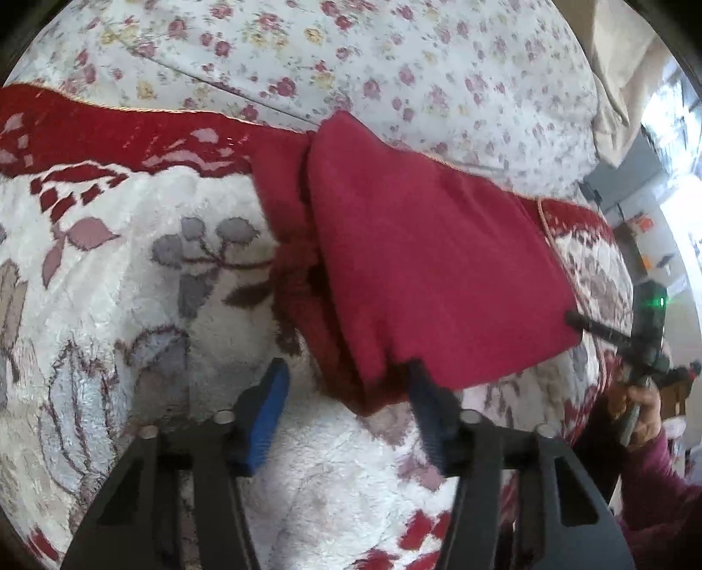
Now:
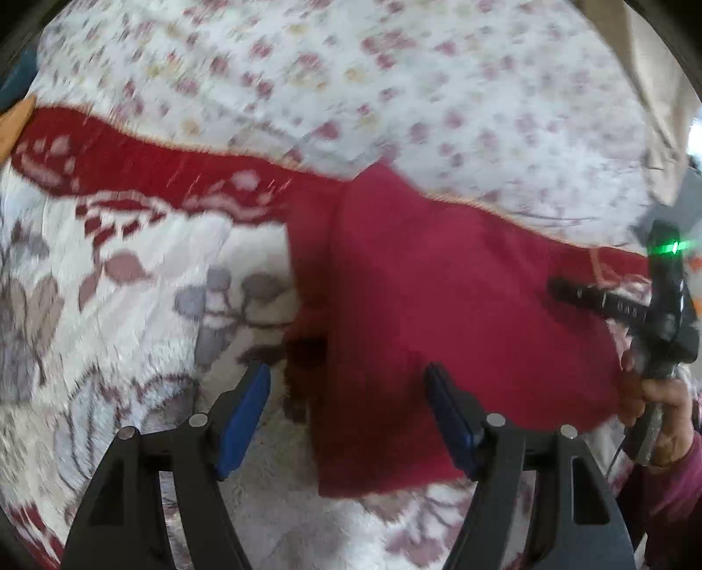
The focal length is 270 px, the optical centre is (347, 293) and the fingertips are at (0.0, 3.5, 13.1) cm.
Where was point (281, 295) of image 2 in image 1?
[257, 236]
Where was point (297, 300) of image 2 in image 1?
[274, 239]
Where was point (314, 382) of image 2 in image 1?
[304, 313]
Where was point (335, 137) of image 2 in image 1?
[291, 93]
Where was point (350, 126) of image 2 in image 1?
[306, 82]
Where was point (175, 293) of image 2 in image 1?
[151, 244]
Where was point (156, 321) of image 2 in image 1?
[132, 278]
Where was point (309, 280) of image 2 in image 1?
[284, 221]
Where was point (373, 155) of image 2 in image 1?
[328, 109]
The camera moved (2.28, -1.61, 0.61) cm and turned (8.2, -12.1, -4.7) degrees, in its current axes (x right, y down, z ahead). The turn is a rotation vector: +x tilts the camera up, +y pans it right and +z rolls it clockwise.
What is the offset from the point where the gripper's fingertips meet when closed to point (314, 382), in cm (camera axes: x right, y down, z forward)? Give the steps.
Match in image 1: (304, 313)
Lens distortion: small
With the camera's turn undone = (304, 313) rotated by (-8.2, 12.1, 4.7) degrees = (358, 351)
Disparity in x = 358 - 314 = 44 px
Pixels from centre = 358 - 347 = 11 px
Depth = (focal length * move right - pixels from centre * move ahead) / disparity = (270 * 2.28 - 11 * 0.61) / 44 = (615.6 - 6.71) / 44 = 608.89 / 44 = 13.8 cm
Right of the camera: about -1.8 cm
Down from the camera: about 4.7 cm
Offset = (right, down, depth) - fingertips = (-1.8, 4.7, 13.8) - (0.0, 3.5, 13.1) = (-1.8, 1.2, 0.7) cm
Would closing now pinch that exact spot? maybe
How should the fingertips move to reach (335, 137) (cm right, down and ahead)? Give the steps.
Match in image 1: (291, 93)
Lens distortion: too large to triangulate
Depth by eye: about 27.6 cm
Right of the camera: about -1.4 cm
Down from the camera: about -18.1 cm
Offset = (right, down, depth) - fingertips = (-1.4, -18.1, 27.6) - (0.0, 3.5, 13.1) = (-1.4, -21.6, 14.5) cm
Would closing now pinch that exact spot? no
